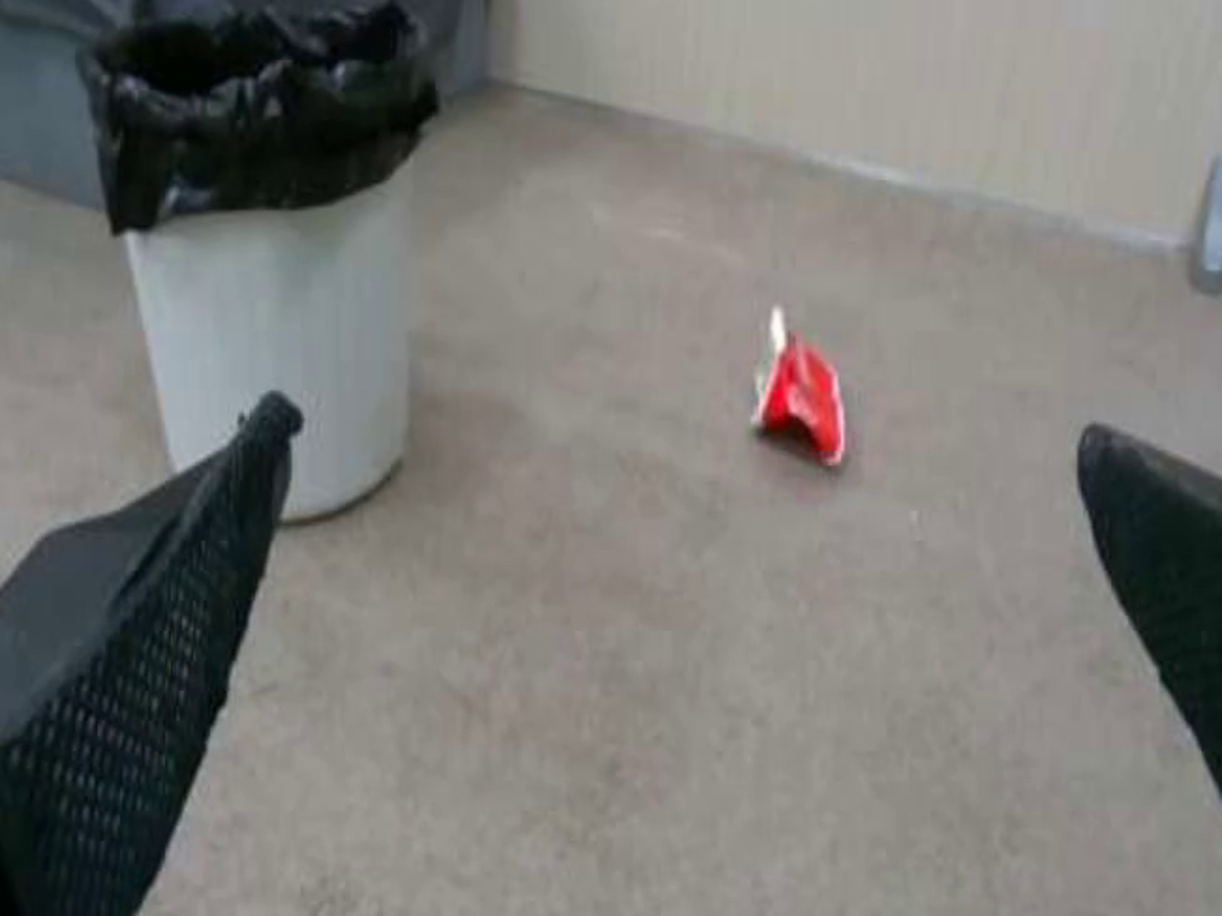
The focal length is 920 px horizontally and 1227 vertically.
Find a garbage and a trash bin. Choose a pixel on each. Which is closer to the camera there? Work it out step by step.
Garbage: at (800, 387), depth: about 84.6 cm
Trash bin: at (256, 134), depth: about 57.9 cm
Comparison: 57.9 < 84.6
Closer: trash bin
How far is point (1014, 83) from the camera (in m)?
1.383
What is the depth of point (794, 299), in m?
1.107
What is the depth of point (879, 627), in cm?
67.9
